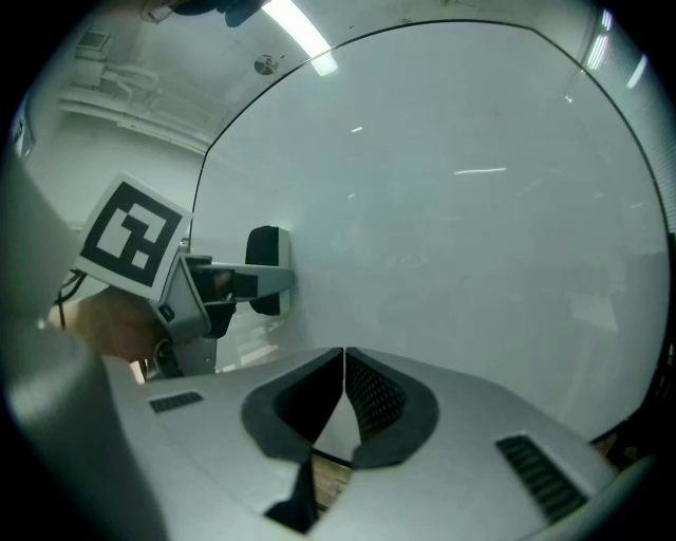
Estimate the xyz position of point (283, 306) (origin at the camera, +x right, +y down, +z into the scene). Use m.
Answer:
(-0.068, 0.045, 0.180)

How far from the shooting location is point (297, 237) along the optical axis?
0.192 metres

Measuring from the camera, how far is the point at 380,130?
0.146m

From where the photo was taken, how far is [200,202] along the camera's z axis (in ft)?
1.285

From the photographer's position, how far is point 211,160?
390mm

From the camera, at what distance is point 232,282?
4.64 inches

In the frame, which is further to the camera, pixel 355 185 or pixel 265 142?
pixel 265 142

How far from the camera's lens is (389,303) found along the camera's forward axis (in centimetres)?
14.2

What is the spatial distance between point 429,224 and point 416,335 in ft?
0.327

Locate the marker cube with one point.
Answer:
(131, 236)

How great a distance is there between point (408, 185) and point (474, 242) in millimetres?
79

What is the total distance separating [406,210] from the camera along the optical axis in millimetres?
137

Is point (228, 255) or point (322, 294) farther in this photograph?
point (228, 255)

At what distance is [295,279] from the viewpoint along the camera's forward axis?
0.629ft

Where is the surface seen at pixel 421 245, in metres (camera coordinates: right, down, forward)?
(0.071, -0.021, 0.131)

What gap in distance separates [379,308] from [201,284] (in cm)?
15.3

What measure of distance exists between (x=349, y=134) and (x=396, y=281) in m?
0.185

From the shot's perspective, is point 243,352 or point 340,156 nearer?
point 340,156
